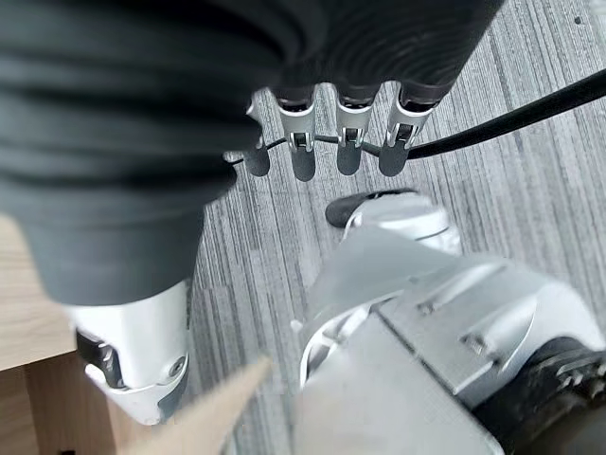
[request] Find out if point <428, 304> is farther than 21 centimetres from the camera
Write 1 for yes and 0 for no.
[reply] 0
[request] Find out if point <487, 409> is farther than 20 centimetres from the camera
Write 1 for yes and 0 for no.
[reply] 0
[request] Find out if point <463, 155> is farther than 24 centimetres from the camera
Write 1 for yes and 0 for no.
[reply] 1
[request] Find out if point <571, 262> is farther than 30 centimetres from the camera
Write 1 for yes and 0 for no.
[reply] 1
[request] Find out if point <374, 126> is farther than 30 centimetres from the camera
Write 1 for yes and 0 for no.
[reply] 1
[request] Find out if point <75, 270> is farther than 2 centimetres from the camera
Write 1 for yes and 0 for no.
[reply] 1
